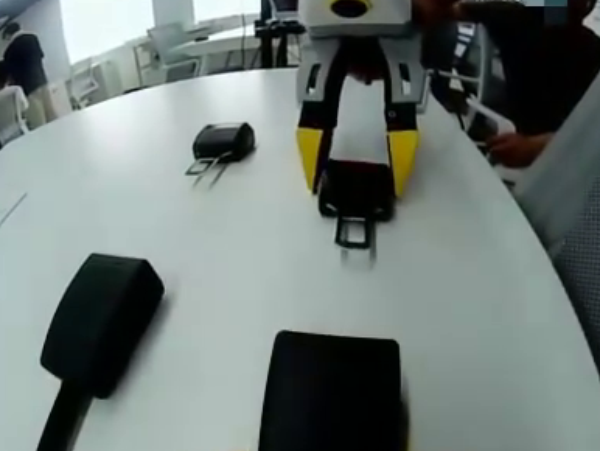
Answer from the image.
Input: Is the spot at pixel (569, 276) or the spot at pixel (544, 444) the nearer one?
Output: The spot at pixel (544, 444).
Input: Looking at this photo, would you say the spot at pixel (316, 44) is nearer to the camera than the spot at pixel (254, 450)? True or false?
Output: False.
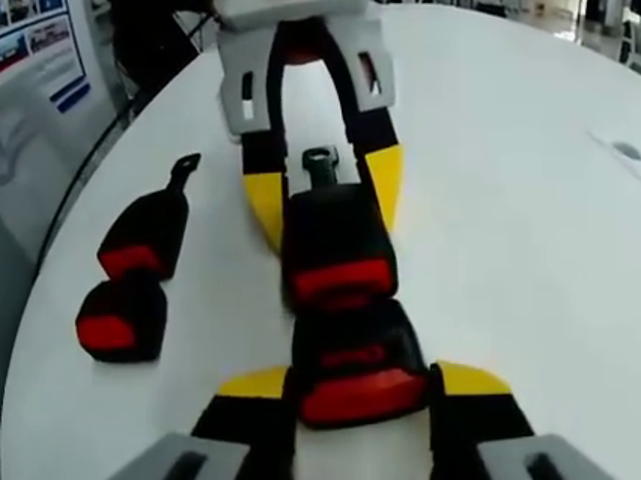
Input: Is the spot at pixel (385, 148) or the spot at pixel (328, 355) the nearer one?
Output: The spot at pixel (328, 355).
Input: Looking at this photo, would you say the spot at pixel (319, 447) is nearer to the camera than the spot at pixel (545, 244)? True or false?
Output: True.
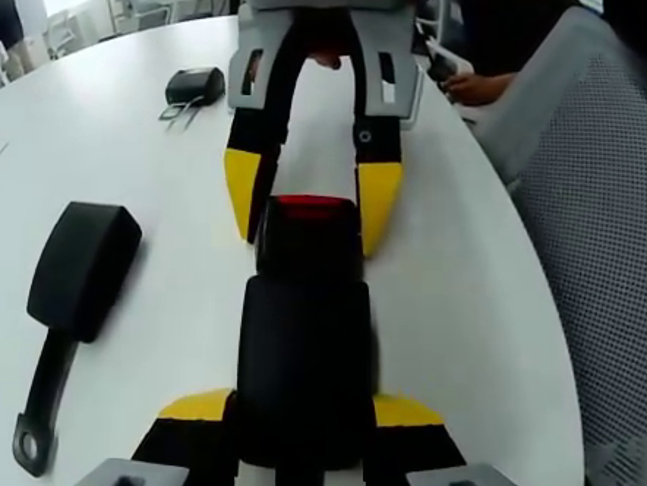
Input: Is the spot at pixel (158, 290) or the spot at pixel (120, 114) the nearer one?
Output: The spot at pixel (158, 290).
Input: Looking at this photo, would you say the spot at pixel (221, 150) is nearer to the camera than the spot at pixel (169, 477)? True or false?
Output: False.
